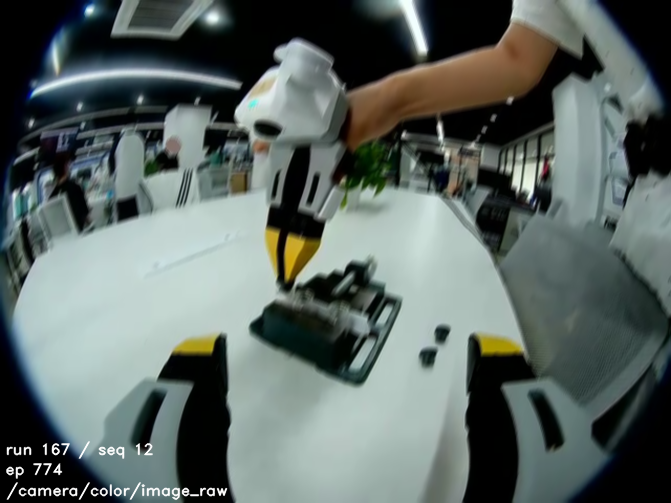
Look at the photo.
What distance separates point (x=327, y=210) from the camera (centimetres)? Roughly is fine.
18
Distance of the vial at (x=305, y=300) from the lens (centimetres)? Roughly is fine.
21
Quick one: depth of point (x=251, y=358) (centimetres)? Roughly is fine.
19
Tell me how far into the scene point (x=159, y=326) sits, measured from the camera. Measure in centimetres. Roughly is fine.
20
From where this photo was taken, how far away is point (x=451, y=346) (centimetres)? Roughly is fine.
23
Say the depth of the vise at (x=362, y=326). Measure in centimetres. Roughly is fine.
20
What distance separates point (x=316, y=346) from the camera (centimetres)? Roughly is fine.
18
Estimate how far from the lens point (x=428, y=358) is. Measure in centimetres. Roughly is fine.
20
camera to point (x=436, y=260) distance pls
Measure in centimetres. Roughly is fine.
47
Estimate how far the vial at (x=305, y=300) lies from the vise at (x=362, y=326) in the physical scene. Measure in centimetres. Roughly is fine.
6
